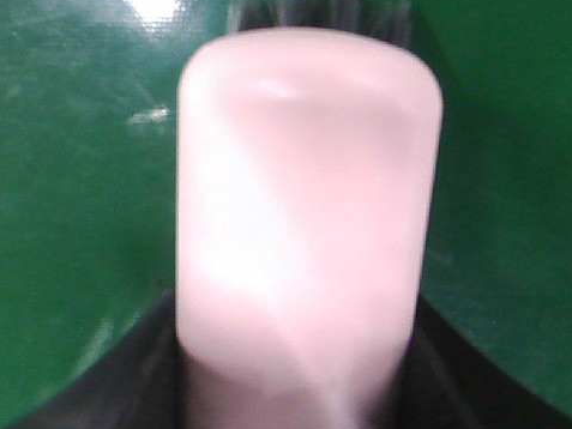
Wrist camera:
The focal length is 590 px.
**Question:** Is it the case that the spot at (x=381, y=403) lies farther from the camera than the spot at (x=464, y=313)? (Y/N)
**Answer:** N

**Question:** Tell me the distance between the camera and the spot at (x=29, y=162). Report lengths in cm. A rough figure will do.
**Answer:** 15

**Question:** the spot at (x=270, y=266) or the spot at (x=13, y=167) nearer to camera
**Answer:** spot at (x=270, y=266)

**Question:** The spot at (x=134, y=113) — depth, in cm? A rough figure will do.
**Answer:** 14

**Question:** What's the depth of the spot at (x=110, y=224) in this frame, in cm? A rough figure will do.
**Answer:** 16

